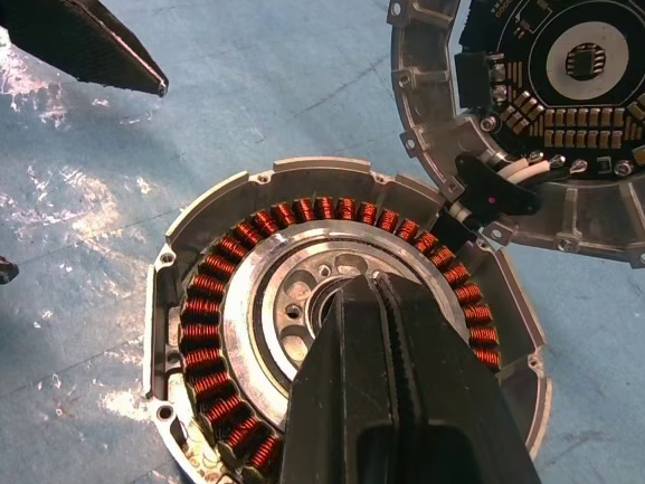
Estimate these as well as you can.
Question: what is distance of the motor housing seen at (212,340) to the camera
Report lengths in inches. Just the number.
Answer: 4.0

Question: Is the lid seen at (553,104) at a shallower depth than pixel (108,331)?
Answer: yes

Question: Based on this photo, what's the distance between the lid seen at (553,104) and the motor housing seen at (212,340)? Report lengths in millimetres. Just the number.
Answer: 97

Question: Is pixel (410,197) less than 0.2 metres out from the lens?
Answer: yes

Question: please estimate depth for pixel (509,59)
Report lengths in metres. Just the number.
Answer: 0.104

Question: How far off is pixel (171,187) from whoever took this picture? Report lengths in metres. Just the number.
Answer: 0.159

